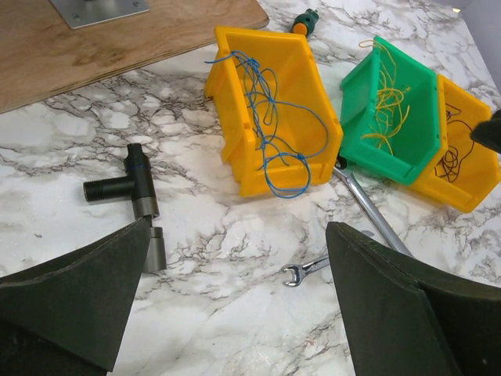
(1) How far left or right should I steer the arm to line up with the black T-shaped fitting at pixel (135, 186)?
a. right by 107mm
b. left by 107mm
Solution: b
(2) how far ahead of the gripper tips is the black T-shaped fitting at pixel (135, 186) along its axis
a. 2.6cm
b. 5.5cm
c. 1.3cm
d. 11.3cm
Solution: d
